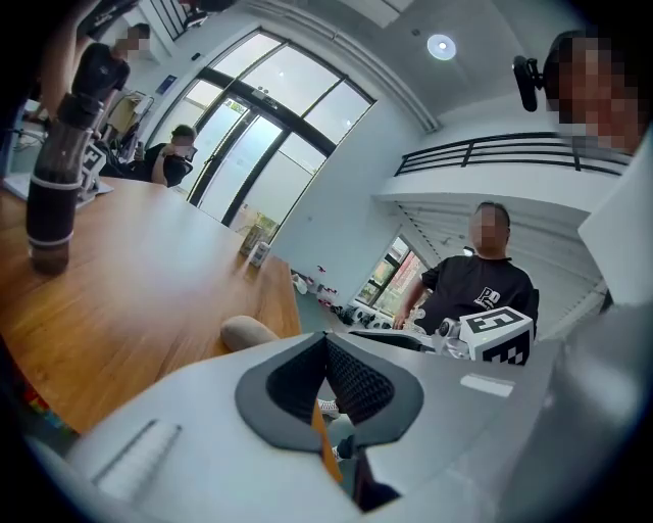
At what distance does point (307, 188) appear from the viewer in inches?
108.42

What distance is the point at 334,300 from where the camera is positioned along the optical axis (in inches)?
133.80

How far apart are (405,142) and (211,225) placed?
4142 millimetres

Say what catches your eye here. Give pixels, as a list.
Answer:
- railed mezzanine [510, 153]

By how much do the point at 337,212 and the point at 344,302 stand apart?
2063 mm

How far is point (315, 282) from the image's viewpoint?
3221 mm

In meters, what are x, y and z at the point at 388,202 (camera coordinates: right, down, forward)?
(1.372, -1.240, 3.176)

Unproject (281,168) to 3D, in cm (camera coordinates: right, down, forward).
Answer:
(-89.2, -178.7, 272.1)

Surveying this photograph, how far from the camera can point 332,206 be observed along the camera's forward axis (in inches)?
114.70

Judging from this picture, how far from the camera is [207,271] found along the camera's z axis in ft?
1.239

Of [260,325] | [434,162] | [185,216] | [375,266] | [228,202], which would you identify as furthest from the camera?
[375,266]

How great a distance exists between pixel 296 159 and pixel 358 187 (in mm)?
1374

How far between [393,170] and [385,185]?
20.13 inches

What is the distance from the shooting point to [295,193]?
2.937 m

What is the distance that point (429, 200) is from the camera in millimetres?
2058

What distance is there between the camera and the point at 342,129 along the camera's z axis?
8.904ft

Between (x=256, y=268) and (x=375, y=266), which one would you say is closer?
(x=256, y=268)

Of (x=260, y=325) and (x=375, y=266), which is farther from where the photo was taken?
(x=375, y=266)
